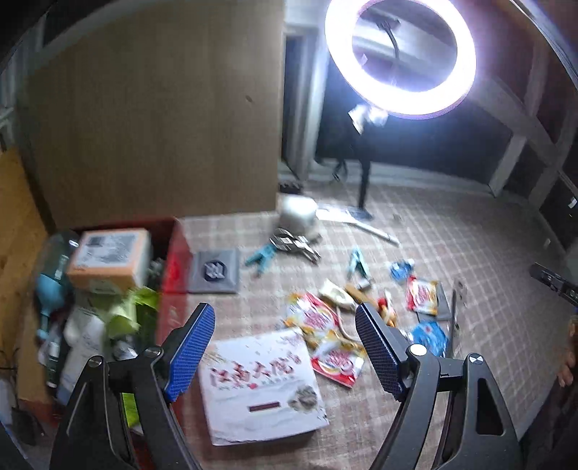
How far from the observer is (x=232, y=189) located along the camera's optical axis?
1.220 feet

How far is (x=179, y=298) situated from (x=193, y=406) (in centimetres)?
13.9

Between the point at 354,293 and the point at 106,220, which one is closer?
the point at 354,293

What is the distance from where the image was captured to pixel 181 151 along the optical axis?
31.1 cm

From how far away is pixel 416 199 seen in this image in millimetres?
499

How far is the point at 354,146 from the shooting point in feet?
1.618

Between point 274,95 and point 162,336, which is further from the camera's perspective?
point 274,95

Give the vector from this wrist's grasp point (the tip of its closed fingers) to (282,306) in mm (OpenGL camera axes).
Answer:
(-3, -50, -164)

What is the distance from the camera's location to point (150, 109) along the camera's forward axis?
25.4 centimetres

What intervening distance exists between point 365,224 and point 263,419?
14.26 inches

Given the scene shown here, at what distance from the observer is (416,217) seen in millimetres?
450

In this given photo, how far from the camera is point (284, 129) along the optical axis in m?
0.440

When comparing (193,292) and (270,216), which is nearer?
(193,292)

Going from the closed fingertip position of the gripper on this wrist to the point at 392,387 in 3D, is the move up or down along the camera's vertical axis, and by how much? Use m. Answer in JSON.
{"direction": "down", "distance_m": 0.018}

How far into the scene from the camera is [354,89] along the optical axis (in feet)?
0.937

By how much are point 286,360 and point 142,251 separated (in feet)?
0.701

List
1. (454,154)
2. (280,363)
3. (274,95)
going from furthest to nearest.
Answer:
(454,154) → (274,95) → (280,363)

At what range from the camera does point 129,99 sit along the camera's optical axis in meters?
0.231

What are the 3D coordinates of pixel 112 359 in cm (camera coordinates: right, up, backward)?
(-19.4, -12.9, -16.6)

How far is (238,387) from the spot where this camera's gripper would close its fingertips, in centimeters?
13.5

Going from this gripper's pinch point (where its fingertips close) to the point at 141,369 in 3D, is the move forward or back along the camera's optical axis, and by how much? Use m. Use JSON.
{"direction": "back", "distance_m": 0.073}

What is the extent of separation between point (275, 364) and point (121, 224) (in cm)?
27.1

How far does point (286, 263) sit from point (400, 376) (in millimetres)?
285

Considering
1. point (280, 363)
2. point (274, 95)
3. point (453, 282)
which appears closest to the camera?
point (280, 363)

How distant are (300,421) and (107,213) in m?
0.479

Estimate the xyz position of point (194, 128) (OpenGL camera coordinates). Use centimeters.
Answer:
(-14.2, 18.2, -29.3)

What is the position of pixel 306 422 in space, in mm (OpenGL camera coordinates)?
(21, -180, -170)
